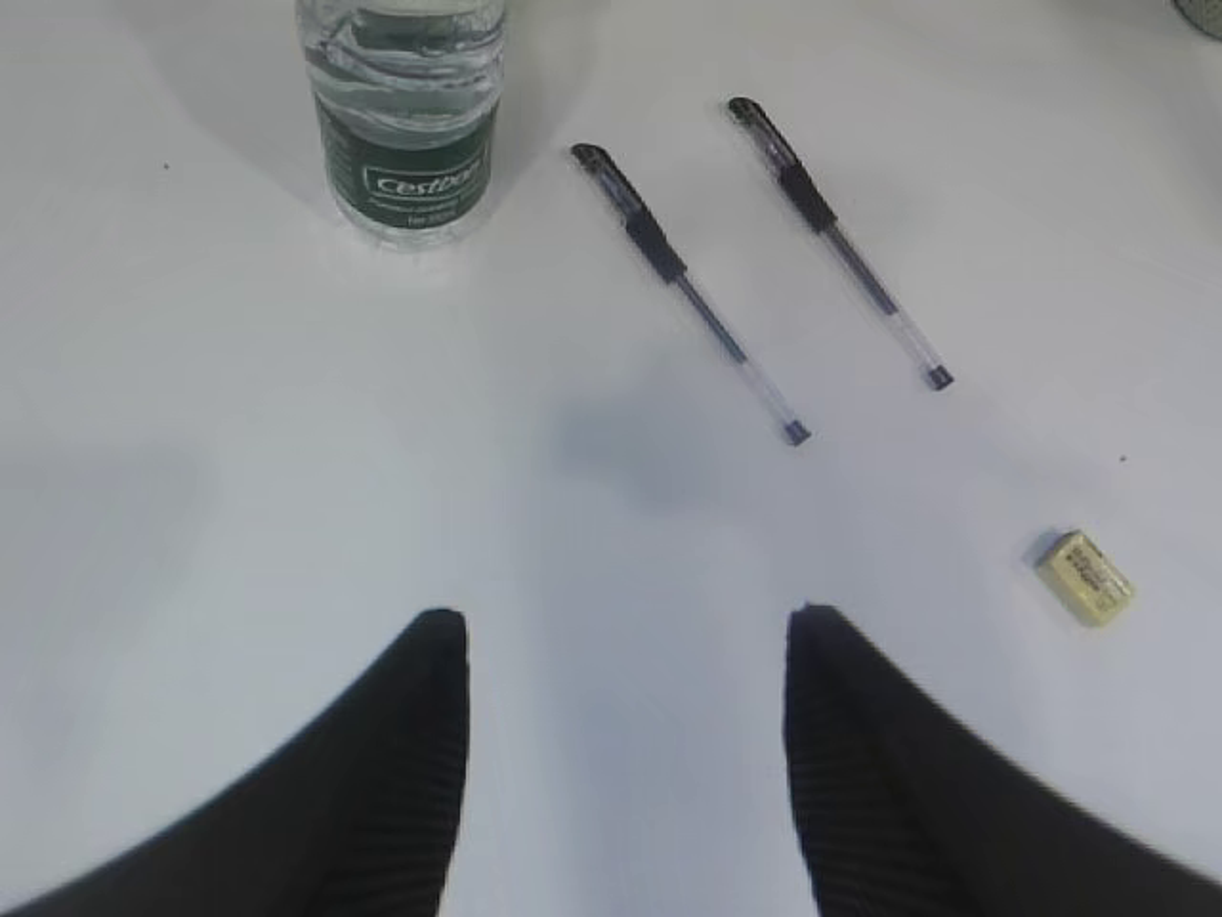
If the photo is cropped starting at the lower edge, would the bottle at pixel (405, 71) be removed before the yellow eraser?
no

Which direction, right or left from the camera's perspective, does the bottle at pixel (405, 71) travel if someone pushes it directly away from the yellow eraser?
left

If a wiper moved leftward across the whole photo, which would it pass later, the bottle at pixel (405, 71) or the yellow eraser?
the bottle

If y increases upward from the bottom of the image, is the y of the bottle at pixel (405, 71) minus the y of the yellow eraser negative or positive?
positive

